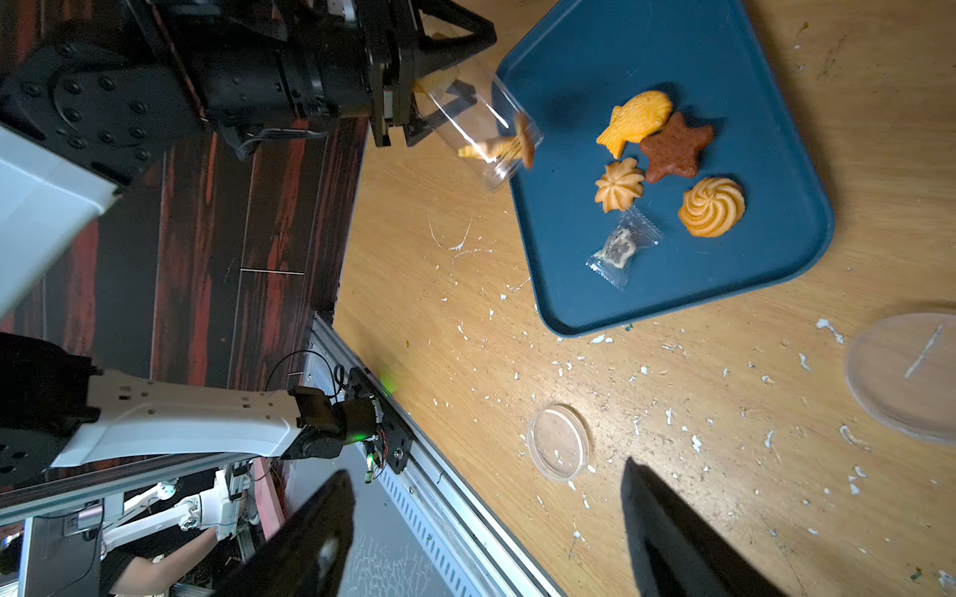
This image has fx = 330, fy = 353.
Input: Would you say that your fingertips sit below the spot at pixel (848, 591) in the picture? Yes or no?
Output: No.
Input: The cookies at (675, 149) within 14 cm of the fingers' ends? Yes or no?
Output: No
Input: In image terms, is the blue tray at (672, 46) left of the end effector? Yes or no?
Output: No
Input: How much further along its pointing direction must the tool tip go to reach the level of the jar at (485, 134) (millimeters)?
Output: About 236 mm.
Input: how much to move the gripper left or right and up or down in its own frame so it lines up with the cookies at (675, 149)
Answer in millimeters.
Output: Shift 144 mm right and 67 mm up.
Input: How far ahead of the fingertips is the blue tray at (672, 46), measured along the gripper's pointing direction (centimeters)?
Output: Around 27.0 cm forward.
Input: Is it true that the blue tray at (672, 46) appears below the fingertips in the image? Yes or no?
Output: No.
